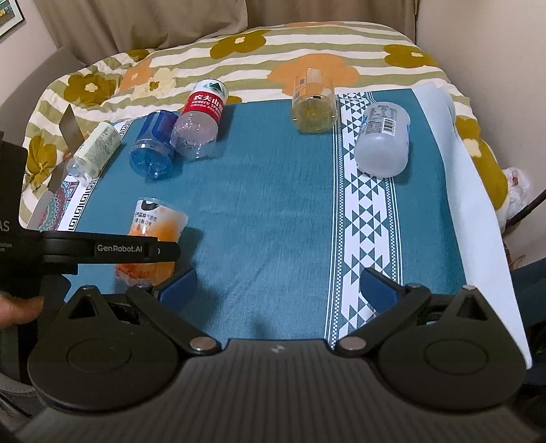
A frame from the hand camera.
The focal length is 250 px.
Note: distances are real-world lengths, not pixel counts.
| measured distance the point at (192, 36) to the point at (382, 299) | 157.6 centimetres |
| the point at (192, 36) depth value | 115.0 centimetres |
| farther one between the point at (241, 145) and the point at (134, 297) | the point at (241, 145) |
